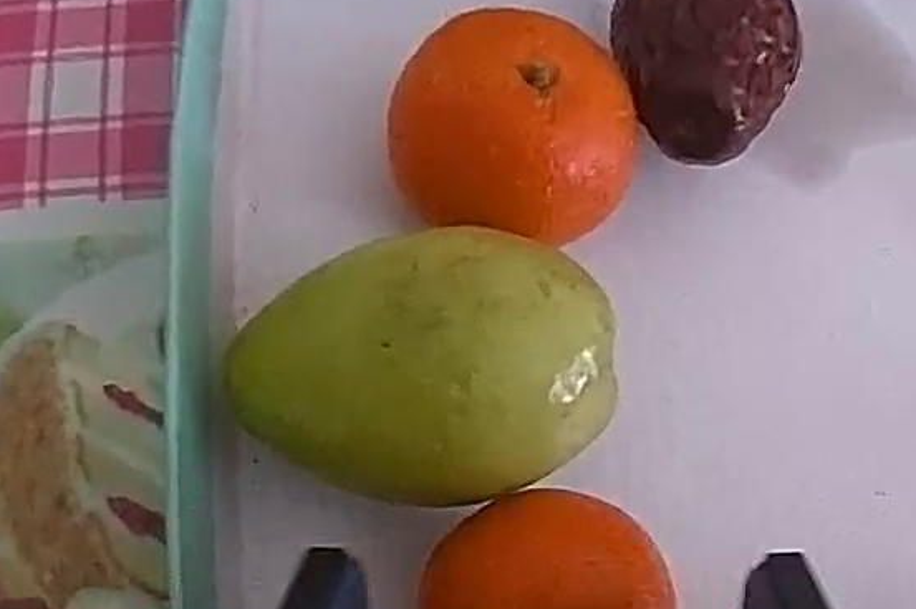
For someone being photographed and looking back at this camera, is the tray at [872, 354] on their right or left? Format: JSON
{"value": "left"}

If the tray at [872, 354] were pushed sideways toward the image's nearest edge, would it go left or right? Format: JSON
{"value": "right"}

